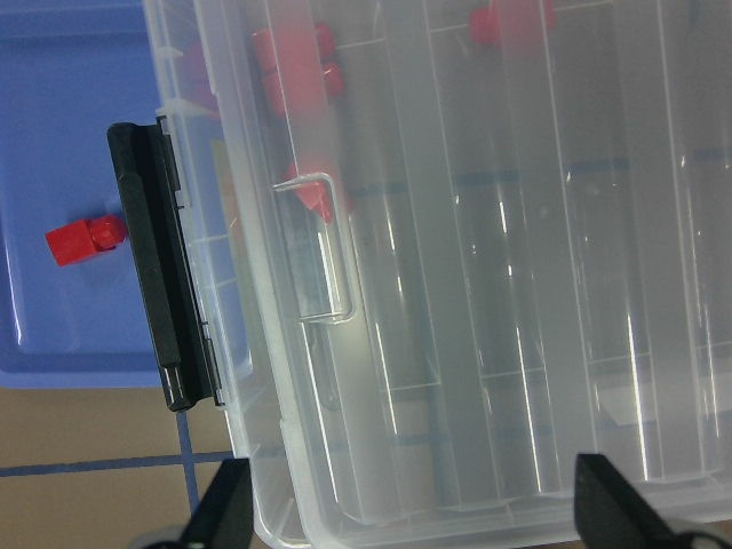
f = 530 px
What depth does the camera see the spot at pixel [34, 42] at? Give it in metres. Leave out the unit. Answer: 0.456
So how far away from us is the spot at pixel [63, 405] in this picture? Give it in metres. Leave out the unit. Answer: 0.502
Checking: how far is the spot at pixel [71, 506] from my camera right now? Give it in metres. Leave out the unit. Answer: 0.517
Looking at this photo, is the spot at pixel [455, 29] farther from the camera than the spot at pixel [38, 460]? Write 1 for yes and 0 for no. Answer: 0
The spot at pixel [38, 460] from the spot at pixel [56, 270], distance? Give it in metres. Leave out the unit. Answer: 0.189
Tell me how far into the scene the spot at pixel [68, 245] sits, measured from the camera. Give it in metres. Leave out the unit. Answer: 0.448
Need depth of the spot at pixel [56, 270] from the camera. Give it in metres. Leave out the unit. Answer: 0.484
